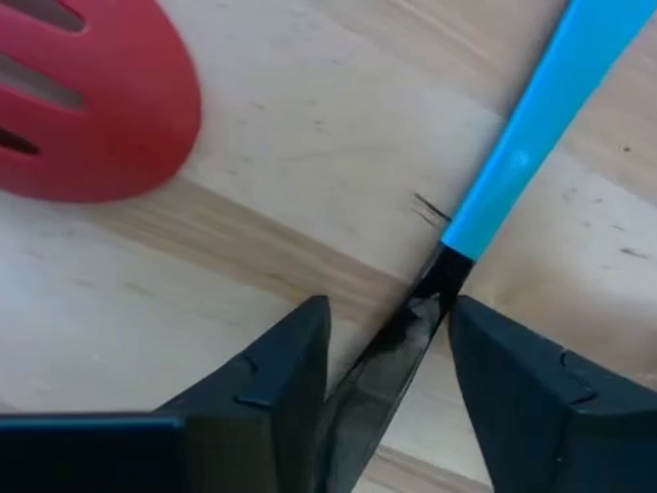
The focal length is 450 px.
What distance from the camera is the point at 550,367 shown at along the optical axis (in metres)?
0.068

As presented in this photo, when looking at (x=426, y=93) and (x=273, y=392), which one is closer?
(x=273, y=392)

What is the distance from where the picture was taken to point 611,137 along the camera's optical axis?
90 millimetres

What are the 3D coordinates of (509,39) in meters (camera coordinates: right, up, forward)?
(0.035, 0.040, 0.083)

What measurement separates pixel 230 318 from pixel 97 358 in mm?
30

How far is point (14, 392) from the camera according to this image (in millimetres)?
102

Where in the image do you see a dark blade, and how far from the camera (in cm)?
[419,308], 9.7 cm

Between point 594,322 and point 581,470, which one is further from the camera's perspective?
point 594,322

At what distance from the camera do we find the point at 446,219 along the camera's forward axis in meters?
0.094

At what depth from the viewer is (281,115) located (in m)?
0.086

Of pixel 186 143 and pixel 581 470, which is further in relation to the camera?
pixel 186 143

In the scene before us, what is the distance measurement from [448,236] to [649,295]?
0.054 meters

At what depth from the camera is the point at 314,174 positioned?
90mm

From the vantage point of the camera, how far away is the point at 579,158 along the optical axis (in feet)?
0.298

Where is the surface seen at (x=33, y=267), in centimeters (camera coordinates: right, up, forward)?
(-5.9, -0.4, 9.3)

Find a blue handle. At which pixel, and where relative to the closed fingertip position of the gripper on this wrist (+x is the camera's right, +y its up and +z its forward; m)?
(542,111), offset (0.025, 0.045, -0.023)

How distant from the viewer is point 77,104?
84 millimetres

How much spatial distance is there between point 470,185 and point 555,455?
2.06 inches

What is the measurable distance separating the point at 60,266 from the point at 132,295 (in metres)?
0.015
